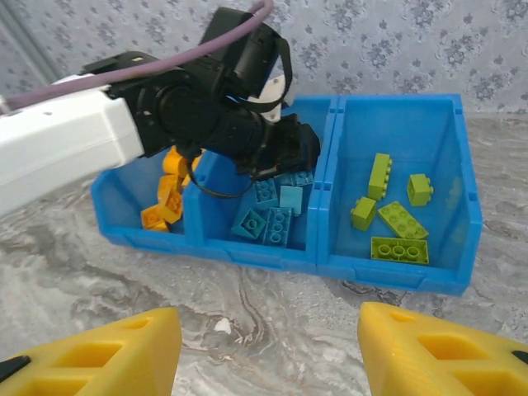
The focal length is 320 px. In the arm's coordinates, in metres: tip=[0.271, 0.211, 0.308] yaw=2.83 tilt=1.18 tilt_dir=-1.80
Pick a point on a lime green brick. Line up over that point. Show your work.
Lime green brick: pixel (394, 214)
Where the gripper would land: below the picture
Error right in the picture ≈ 0.119 m
Error up in the picture ≈ 0.233 m
Picture right, in the arm's axes = (cos(yaw), sin(yaw)) = (cos(2.83), sin(2.83)) = (-0.952, 0.307)
Picture up, in the arm's axes = (-sin(yaw), cos(yaw)) = (-0.307, -0.952)
Move = error right × picture right + error up × picture up = 0.119 × (-0.952, 0.307) + 0.233 × (-0.307, -0.952) = (-0.185, -0.185) m
New position = tip + move = (0.271, 0.211) + (-0.185, -0.185) = (0.086, 0.026) m
Length of the move = √((-0.185)² + (-0.185)²) = 0.262 m
Already lined up (within 0.02 m)? 0.262 ≥ 0.02, so no
